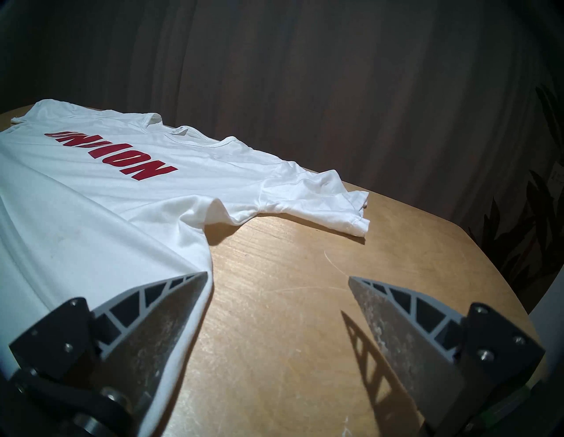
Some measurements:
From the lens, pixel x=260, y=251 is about 16.6 cm away.
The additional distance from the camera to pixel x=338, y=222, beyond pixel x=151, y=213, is 5.7 cm.
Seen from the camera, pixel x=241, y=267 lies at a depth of 14.7 cm.
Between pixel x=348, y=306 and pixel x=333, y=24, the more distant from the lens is pixel x=333, y=24.
